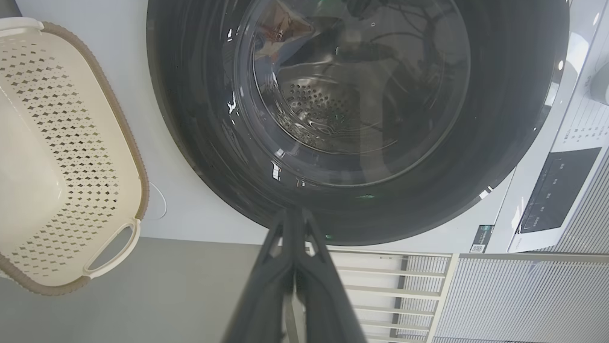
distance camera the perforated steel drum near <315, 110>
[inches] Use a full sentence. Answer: The perforated steel drum near <315, 110> is at a depth of 15.6 in.
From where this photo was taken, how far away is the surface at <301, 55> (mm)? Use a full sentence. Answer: The surface at <301, 55> lies at roughly 360 mm from the camera.
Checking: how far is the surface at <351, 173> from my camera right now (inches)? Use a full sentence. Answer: The surface at <351, 173> lies at roughly 16.9 in from the camera.
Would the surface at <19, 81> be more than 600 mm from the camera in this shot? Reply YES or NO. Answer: NO
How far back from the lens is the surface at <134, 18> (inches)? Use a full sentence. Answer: In camera coordinates, the surface at <134, 18> has a depth of 13.1 in.
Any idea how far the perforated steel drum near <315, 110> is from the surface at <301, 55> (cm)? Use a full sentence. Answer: The real-world distance between the perforated steel drum near <315, 110> and the surface at <301, 55> is approximately 7.2 cm.
